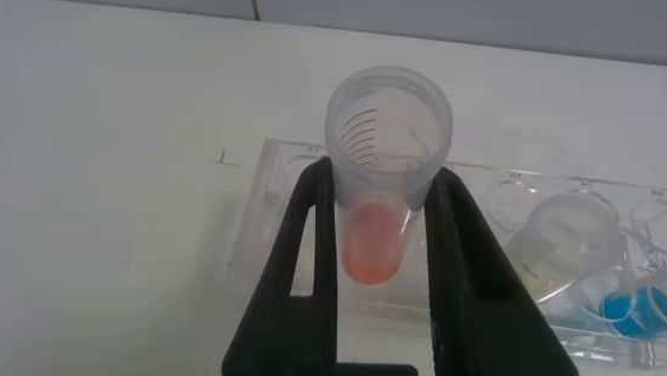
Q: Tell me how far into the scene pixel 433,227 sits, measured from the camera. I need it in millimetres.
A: around 106 millimetres
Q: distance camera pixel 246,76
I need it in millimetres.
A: around 351 millimetres
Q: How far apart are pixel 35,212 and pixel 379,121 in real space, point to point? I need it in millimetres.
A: around 293 millimetres
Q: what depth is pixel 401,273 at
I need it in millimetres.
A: around 249 millimetres
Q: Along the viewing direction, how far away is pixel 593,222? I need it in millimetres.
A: around 140 millimetres
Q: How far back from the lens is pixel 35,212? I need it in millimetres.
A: around 294 millimetres
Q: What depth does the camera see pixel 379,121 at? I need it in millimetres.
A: around 125 millimetres
